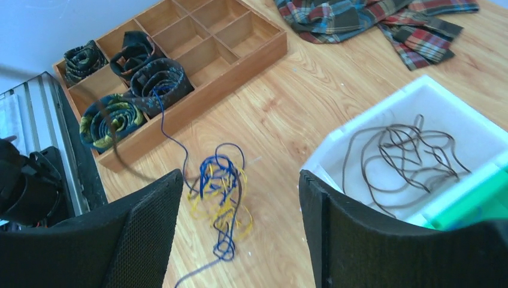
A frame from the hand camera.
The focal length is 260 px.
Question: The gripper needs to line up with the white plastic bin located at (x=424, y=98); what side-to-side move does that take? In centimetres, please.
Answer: Right by 21 centimetres

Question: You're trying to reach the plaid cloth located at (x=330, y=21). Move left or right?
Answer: Right

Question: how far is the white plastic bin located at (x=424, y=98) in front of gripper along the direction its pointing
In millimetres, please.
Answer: ~154 millimetres

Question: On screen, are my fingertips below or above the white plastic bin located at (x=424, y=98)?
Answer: Below

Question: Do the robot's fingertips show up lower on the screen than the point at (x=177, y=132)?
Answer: Yes

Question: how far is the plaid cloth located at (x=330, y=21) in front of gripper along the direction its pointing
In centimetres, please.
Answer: ~37 centimetres

